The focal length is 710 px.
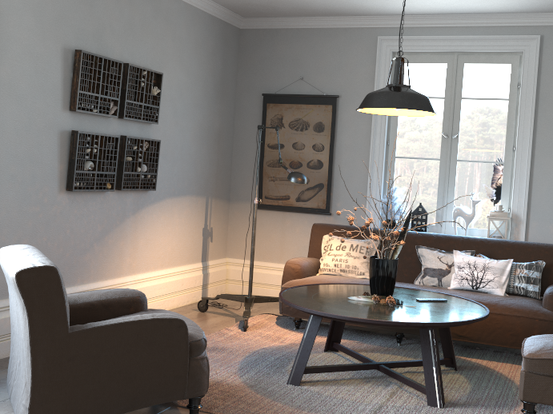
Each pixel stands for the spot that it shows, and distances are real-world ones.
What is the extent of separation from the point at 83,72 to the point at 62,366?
2422 mm

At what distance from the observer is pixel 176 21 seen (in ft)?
19.7

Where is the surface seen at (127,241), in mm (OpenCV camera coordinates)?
(-1160, 272, 5621)

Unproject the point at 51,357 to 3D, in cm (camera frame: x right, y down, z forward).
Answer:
(-95, 64, 307)

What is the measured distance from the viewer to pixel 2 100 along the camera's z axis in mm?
4339

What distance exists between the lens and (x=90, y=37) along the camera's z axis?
5018 mm

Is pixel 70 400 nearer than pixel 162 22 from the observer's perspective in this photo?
Yes

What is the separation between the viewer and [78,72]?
4.84 m

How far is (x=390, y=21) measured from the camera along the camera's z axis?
645 cm

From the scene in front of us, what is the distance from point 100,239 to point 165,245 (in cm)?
90

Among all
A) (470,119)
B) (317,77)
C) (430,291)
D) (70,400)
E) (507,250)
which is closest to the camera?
(70,400)

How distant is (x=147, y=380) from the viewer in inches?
128

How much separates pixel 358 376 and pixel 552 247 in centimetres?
206

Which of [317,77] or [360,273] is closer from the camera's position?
[360,273]

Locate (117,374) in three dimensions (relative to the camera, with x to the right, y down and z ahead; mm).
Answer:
(-706, 745, 3200)

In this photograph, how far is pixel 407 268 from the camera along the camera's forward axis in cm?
580

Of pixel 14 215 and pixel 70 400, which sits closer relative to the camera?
pixel 70 400

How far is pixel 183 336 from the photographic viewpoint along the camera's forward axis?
3.33 meters

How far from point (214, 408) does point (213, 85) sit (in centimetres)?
371

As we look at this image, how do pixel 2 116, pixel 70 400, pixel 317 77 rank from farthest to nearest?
1. pixel 317 77
2. pixel 2 116
3. pixel 70 400

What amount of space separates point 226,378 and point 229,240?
3.06m

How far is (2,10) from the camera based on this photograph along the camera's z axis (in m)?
4.28

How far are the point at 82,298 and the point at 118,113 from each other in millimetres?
1977
